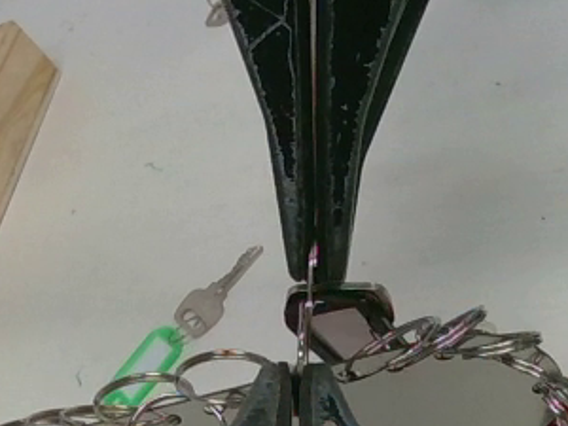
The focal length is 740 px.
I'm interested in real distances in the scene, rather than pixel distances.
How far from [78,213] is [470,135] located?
23.6cm

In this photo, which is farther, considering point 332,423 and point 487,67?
point 487,67

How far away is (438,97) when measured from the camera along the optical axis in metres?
0.36

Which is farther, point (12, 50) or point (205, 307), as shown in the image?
point (12, 50)

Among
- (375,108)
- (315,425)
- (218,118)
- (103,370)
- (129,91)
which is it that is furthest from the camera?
(129,91)

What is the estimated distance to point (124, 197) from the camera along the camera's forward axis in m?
0.43

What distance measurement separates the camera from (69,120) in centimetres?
52.0

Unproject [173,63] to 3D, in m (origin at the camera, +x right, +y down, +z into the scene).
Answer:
(-0.072, -0.097, 0.498)

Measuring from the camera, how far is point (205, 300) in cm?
34.6

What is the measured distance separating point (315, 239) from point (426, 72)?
0.24 m

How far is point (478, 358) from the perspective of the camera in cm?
14.2

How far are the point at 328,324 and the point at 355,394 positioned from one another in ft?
0.05

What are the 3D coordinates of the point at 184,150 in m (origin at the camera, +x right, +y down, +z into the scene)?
(-0.057, -0.035, 0.431)

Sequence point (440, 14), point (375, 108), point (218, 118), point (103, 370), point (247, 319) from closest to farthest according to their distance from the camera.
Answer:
point (375, 108)
point (247, 319)
point (103, 370)
point (440, 14)
point (218, 118)

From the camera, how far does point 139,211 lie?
0.42m

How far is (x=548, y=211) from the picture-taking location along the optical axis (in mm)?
288

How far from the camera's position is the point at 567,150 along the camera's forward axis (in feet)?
0.99

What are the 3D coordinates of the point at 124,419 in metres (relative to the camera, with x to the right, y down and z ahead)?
(-0.035, 0.045, 0.160)

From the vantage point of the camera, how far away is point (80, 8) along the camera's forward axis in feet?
2.06

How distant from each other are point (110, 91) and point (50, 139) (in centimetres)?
5.3

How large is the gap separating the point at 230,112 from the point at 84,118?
129 mm

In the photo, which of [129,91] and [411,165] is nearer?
[411,165]

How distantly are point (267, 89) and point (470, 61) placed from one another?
253 millimetres
